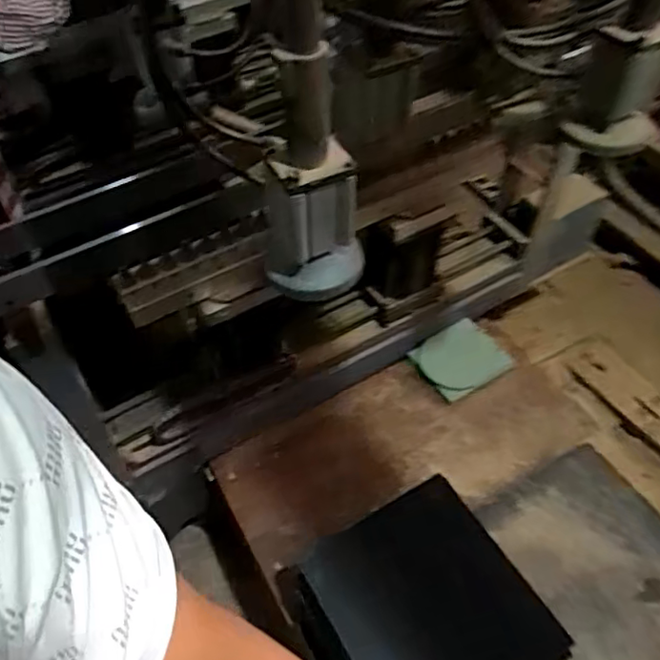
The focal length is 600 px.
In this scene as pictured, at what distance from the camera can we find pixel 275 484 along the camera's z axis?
117.7cm

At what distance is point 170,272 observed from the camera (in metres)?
0.838

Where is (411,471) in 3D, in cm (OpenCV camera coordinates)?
(15.4, 27.0, 119.4)

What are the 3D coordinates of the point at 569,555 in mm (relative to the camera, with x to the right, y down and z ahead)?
(406, 382, 1092)

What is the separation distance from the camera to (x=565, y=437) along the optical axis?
1.217 meters

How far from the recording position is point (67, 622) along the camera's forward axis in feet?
0.613

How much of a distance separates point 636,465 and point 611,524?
0.353 m

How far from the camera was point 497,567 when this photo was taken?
998mm

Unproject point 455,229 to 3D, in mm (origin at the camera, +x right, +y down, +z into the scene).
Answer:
(273, -224, 1331)

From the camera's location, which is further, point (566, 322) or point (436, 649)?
point (566, 322)

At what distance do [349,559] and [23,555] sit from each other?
2.921 feet

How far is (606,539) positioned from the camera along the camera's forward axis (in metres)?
1.117

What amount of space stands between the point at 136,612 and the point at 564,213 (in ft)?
4.426

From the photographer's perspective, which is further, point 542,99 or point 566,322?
point 566,322

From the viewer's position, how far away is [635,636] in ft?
3.336

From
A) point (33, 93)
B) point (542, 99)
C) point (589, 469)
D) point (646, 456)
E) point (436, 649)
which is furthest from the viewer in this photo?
point (33, 93)

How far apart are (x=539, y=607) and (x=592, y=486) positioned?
28.9cm

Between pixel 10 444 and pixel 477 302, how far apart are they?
1286mm

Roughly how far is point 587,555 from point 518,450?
20.4 centimetres

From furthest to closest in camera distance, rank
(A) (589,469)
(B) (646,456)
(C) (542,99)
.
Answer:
(B) (646,456)
(A) (589,469)
(C) (542,99)

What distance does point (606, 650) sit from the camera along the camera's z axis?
0.993 meters

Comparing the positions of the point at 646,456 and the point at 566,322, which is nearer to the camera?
the point at 646,456

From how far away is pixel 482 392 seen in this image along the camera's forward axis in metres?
1.273
